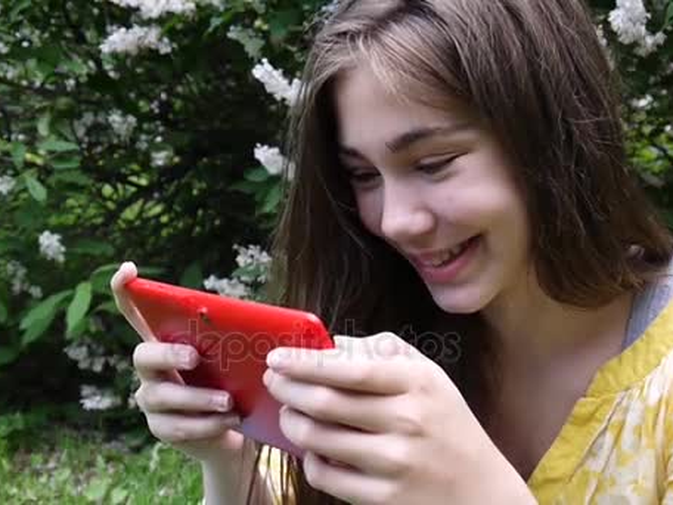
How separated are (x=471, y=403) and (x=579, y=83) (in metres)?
0.53

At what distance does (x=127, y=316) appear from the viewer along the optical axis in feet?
4.46

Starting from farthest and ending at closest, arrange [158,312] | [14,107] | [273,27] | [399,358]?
[14,107] > [273,27] > [158,312] > [399,358]

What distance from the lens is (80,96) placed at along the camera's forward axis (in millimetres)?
3367

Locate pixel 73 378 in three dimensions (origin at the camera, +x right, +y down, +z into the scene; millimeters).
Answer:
(-910, 436, 3726)

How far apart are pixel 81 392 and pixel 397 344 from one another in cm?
262

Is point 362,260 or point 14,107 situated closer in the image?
point 362,260

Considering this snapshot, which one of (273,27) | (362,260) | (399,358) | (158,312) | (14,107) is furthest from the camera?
(14,107)

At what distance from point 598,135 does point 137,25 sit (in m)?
1.95

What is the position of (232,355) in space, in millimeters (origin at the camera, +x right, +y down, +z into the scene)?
(-115, 114, 1198)

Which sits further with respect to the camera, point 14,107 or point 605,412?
point 14,107

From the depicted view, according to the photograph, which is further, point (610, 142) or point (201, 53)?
point (201, 53)

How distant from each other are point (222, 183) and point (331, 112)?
2.11 meters

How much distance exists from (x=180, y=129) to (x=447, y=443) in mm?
2587

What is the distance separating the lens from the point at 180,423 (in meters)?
1.37

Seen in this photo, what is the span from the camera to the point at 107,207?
3585 mm

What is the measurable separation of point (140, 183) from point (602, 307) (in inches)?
94.0

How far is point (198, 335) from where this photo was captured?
1.24 m

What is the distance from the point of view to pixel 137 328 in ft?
4.52

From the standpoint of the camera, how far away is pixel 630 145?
111 inches

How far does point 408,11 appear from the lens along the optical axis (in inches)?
53.3

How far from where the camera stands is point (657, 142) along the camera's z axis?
9.97 feet

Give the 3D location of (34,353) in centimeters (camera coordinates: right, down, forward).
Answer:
(-103, 34, 366)
